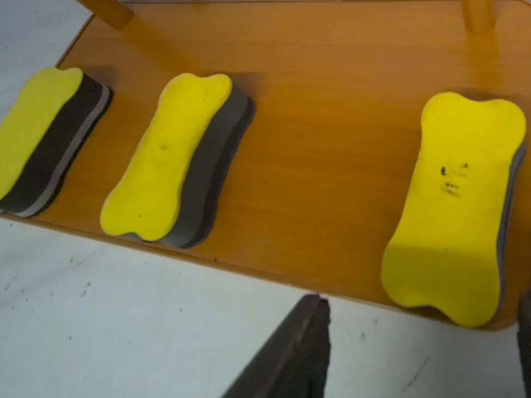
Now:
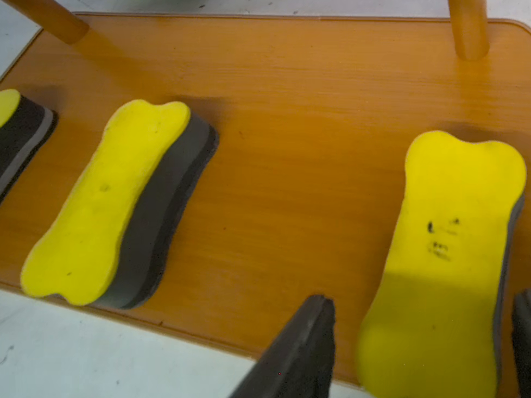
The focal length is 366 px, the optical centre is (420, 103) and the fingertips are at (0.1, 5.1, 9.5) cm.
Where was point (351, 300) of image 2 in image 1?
[375, 237]
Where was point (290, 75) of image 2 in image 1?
[316, 50]
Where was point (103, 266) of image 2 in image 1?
[168, 209]
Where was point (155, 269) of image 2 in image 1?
[207, 216]
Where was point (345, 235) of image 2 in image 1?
[370, 185]
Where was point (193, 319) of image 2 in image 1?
[241, 256]
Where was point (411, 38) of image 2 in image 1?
[424, 15]
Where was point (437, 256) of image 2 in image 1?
[449, 194]
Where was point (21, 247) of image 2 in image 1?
[92, 201]
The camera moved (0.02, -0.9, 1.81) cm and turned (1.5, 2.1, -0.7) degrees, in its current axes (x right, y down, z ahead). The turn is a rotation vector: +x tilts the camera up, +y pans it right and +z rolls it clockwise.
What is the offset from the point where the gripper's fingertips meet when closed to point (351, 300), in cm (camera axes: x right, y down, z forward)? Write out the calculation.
Same point in image 1: (375, 237)
Lens distortion: small
With the camera's turn undone = (375, 237) rotated by (-1.5, -2.1, 0.7) degrees = (359, 248)
Shift in y = 248 − 300 = -52 px
Pixels from centre = 248 − 103 = 145 px
Depth = (focal length × move down − pixels from centre × move ahead) / shift = (366 × (-0.9) − 145 × 1.81) / (-52) = (-329.4 − 262.45) / (-52) = -591.85 / (-52) = 11.4 cm
Right of the camera ≈ -2.2 cm
Down from the camera ≈ 5.7 cm
Offset = (right, down, depth) − fingertips = (-2.2, 5.7, 11.4) − (0.1, 5.1, 9.5) = (-2.3, 0.6, 1.9) cm
Would closing now pinch that exact spot? maybe
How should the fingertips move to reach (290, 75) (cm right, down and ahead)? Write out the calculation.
Same point in image 1: (316, 50)
Lens distortion: small, but non-square pixels can throw off triangulation
Depth by eye ≈ 17.4 cm
Right of the camera = (x − centre x) × depth / focal length = (290 − 420) × 17.4 / 366 = -6.2 cm
Down from the camera = (y − centre y) × depth / focal length = (75 − 103) × 17.4 / 366 = -1.3 cm
Offset = (right, down, depth) − fingertips = (-6.2, -1.3, 17.4) − (0.1, 5.1, 9.5) = (-6.3, -6.4, 7.9) cm
Would closing now pinch that exact spot? no
